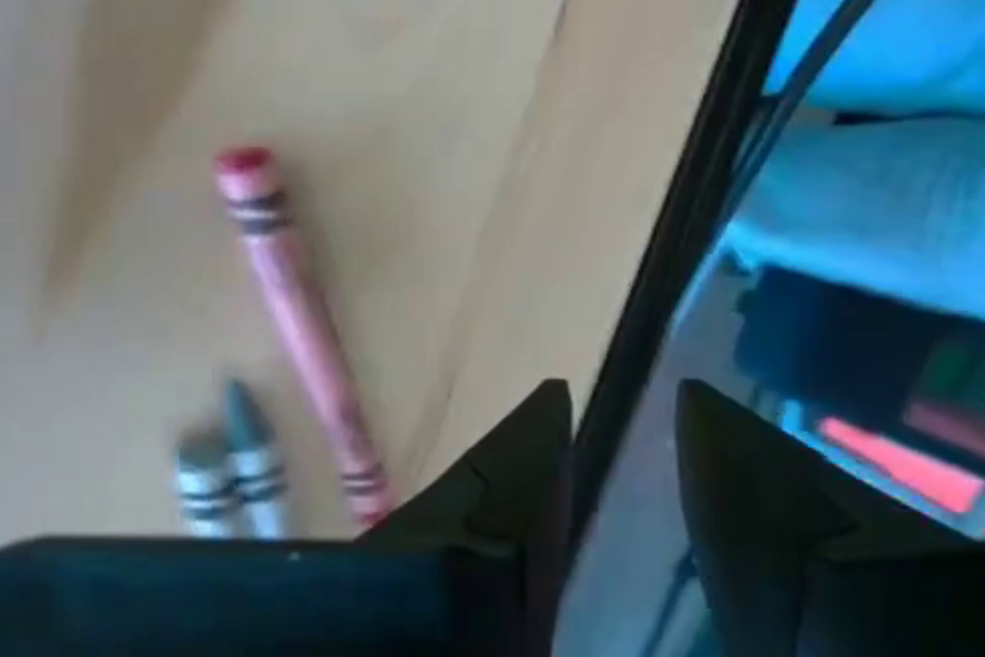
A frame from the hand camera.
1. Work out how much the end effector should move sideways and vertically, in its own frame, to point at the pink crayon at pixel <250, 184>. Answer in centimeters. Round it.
7 to the left and 4 up
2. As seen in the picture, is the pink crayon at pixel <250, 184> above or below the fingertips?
above
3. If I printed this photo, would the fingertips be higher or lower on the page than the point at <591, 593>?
higher
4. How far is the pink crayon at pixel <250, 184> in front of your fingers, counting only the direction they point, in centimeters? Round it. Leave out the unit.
2
